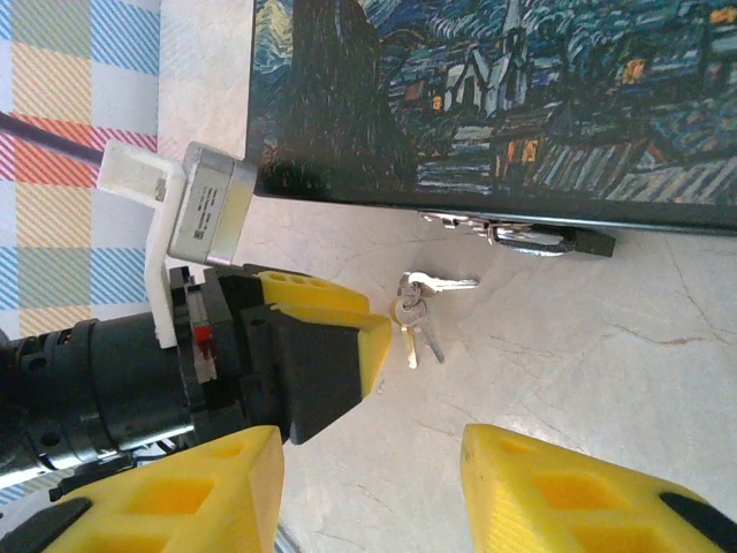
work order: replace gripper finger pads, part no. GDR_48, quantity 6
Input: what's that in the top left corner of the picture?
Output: a colorful checkered cloth
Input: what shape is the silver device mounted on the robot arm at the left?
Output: it's a rectangular block.
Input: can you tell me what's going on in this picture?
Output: two robot grippers with yellow fingers are near a small bunch of keys on a pale marbled surface, next to something with a swirly dark blue painting on it.
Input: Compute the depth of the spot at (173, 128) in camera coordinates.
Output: approximately 577 millimetres
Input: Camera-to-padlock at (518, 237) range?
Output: approximately 136 millimetres
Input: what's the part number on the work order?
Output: GDR_48
